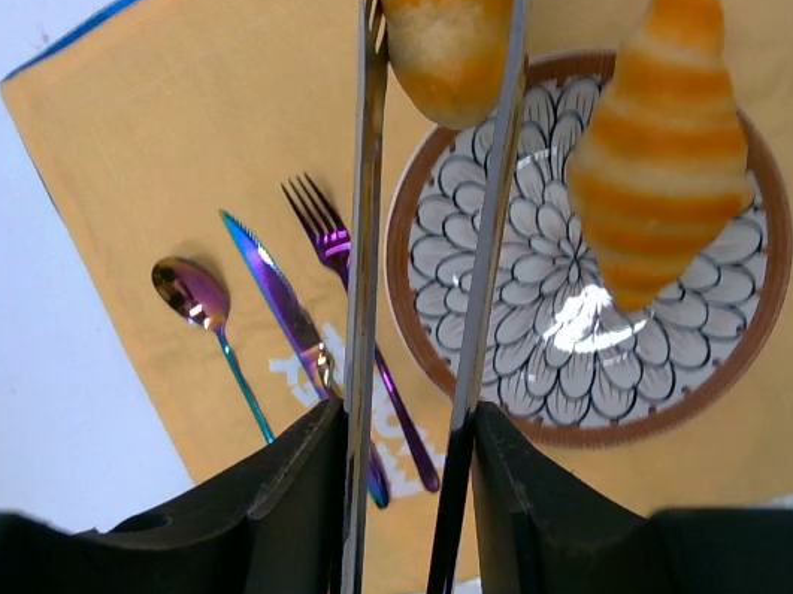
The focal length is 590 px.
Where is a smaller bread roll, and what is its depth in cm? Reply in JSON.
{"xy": [448, 23], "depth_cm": 18.8}
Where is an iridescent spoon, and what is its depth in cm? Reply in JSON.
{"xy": [187, 287], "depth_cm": 35.2}
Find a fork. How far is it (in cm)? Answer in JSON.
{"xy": [323, 224], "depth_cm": 34.9}
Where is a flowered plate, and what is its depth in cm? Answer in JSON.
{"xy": [584, 372], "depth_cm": 33.8}
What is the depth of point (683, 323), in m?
0.32
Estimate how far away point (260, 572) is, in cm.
7.6
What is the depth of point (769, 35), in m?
0.29
